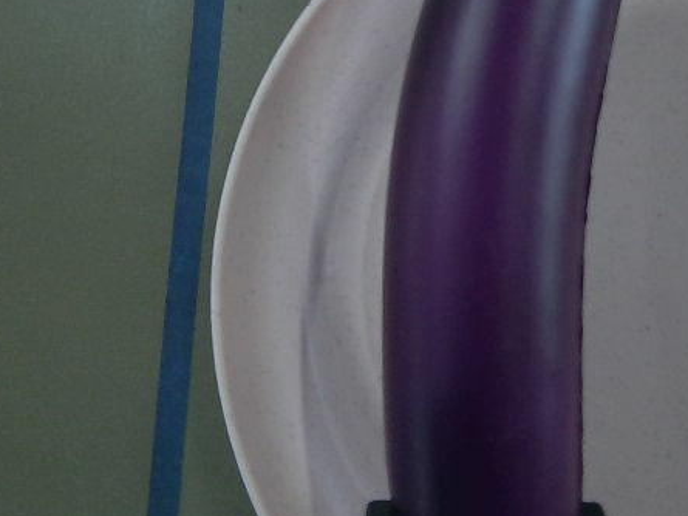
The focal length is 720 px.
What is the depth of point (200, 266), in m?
0.215
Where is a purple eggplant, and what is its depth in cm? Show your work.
Pixel: (504, 81)
Edge pixels: (391, 161), (588, 178)
Size in pixels = √((588 - 391)² + (178 - 161)²) = 198 px
True size ≈ 3.8 cm
Distance = focal length × true size / size in pixels = 720 × 3.8 / 198 = 13.8 cm
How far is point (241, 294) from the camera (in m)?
0.186
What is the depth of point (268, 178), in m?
0.189
